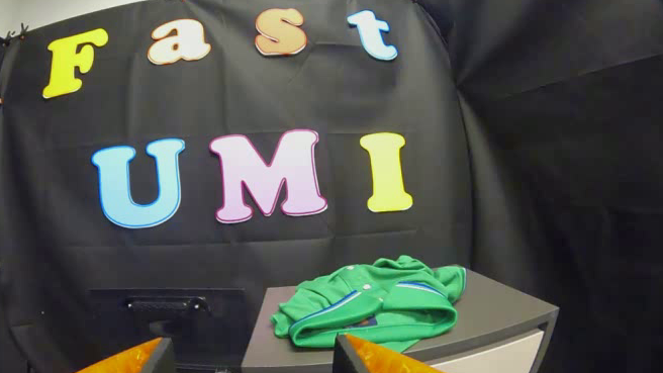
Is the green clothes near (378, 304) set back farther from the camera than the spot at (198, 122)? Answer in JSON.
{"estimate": false}

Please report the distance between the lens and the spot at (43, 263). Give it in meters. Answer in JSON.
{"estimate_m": 0.784}

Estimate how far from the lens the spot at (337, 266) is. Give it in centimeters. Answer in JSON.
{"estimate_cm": 104.4}

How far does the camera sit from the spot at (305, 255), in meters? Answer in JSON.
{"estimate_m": 1.026}

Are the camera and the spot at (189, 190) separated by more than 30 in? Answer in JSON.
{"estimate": true}

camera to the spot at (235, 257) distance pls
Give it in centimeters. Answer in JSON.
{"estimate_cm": 97.2}

